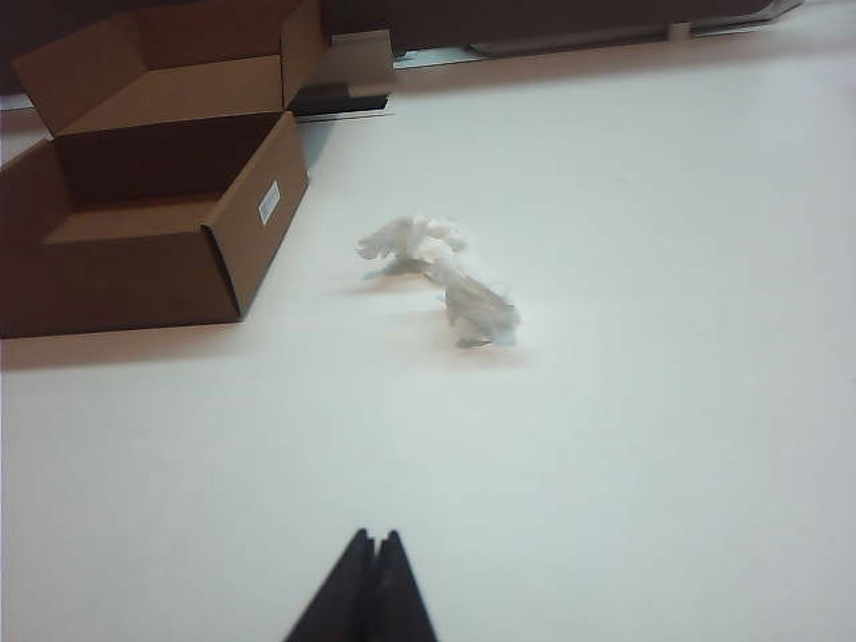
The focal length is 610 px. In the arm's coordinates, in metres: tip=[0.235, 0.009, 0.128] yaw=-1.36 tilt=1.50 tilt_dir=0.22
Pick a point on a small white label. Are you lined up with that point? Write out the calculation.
Small white label: pixel (269, 202)
Going straight down, the gripper lands: below the image
Offset right in the image ≈ -0.119 m
Offset up in the image ≈ 0.317 m
Image right, in the arm's axes = (cos(yaw), sin(yaw)) = (cos(-1.36), sin(-1.36)) = (0.209, -0.978)
Image up, in the arm's axes = (-sin(yaw), cos(yaw)) = (0.978, 0.209)
Move = offset right · image right + offset up · image up = -0.119 · (0.209, -0.978) + 0.317 · (0.978, 0.209) = (0.285, 0.183) m
Goal = tip + move = (0.235, 0.009) + (0.285, 0.183) = (0.520, 0.192) m
Distance to move = √(0.285² + 0.183²) = 0.339 m
Lined up (within 0.02 m)? 0.339 ≥ 0.02, so no
